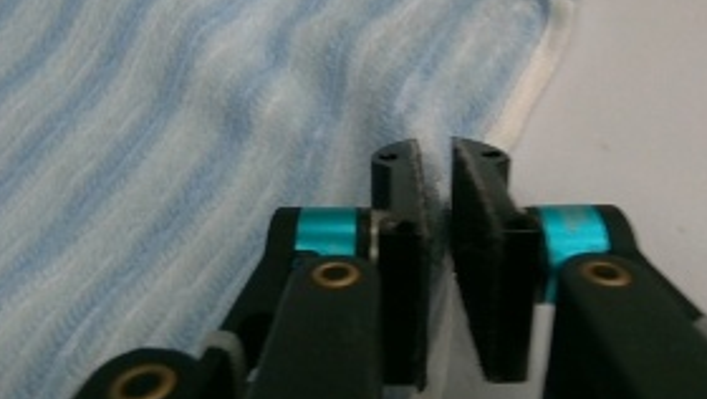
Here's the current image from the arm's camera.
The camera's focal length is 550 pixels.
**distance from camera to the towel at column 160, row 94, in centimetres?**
13.3 cm, roughly.

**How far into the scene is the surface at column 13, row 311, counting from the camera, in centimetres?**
I'd estimate 10.8 cm.

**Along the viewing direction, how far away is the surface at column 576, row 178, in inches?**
4.6 in from the camera.

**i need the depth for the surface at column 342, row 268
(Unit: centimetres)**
Maybe 7.0 cm.

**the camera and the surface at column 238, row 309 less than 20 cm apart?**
Yes.

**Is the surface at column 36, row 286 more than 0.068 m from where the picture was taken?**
Yes.

